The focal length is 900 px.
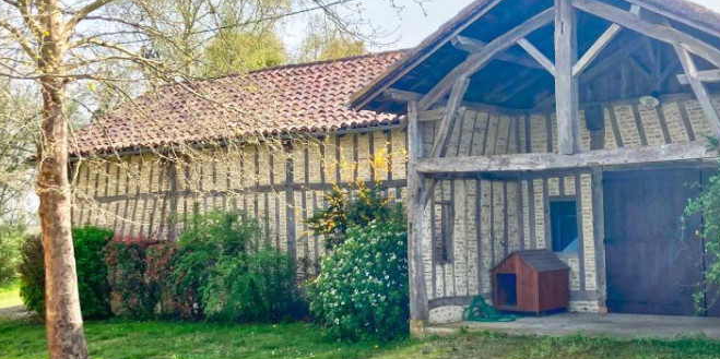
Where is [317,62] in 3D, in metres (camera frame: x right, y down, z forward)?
(-0.81, -2.24, 17.47)

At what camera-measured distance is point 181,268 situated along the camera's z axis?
1477 centimetres

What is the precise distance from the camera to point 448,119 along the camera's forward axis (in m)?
10.8

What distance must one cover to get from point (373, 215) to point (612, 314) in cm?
356

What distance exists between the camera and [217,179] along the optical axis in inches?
600

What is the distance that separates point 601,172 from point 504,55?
237cm

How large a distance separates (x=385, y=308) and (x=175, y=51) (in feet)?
13.8

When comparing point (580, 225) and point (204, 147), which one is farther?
point (204, 147)

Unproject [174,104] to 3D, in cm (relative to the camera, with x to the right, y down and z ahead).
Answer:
(-209, -85, 1033)

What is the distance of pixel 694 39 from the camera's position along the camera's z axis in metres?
8.86

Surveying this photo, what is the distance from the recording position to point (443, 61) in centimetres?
1105

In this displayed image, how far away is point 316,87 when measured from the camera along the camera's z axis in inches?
627

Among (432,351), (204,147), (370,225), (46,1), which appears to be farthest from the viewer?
(204,147)

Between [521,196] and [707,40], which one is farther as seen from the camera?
[521,196]

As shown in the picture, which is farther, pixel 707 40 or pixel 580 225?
pixel 580 225

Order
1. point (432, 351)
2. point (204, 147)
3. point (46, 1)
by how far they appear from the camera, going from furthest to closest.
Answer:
point (204, 147)
point (432, 351)
point (46, 1)

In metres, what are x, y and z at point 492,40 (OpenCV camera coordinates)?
(1.58, -1.66, 10.80)

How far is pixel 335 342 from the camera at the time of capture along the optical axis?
38.2ft

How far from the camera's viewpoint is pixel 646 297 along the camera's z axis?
11.8 metres

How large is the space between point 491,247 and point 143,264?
658 centimetres

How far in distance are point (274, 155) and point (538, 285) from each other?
4814mm

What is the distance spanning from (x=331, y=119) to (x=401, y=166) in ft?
5.42

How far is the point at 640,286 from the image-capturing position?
1188 cm
